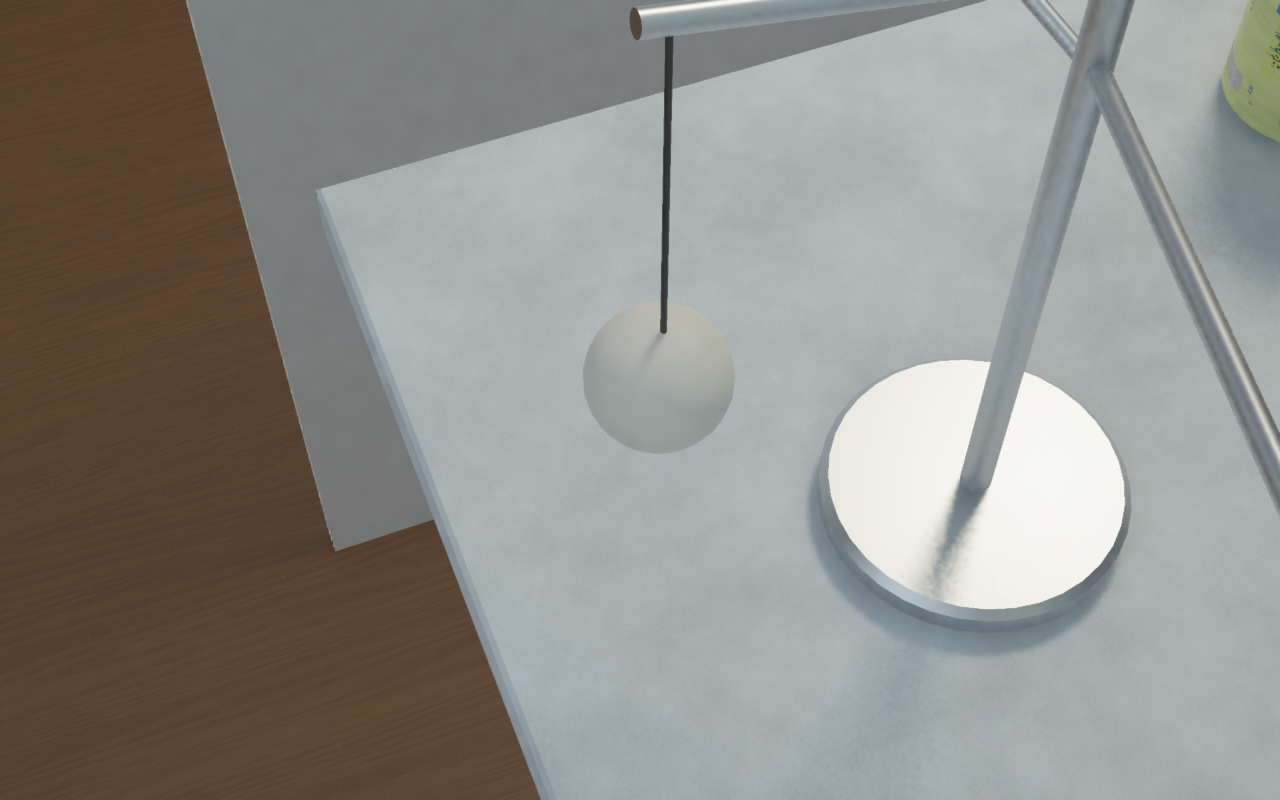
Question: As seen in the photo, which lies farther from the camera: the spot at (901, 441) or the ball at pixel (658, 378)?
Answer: The spot at (901, 441).

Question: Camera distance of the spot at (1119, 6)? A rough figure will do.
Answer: ~45 centimetres.

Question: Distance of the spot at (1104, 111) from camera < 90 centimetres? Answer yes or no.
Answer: Yes.

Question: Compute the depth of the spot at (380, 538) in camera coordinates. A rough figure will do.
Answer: ~159 centimetres.

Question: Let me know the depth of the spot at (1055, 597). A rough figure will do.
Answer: ~61 centimetres.

